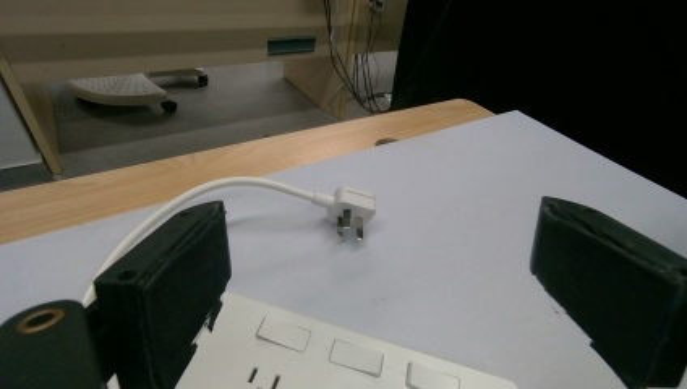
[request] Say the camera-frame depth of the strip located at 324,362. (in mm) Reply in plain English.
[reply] The camera is separated from the strip located at 324,362 by 194 mm.
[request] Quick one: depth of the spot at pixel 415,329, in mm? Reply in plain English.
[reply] From the viewpoint of this photo, the spot at pixel 415,329 is 245 mm away.
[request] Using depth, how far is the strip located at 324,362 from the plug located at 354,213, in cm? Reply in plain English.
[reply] From the strip located at 324,362 to the plug located at 354,213 it is 12.7 cm.
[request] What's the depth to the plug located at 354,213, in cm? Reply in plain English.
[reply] The distance from the camera to the plug located at 354,213 is 29.2 cm.
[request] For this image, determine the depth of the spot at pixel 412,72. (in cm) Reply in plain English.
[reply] In camera coordinates, the spot at pixel 412,72 has a depth of 139.5 cm.
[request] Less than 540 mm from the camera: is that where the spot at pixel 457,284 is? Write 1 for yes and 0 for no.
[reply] 1
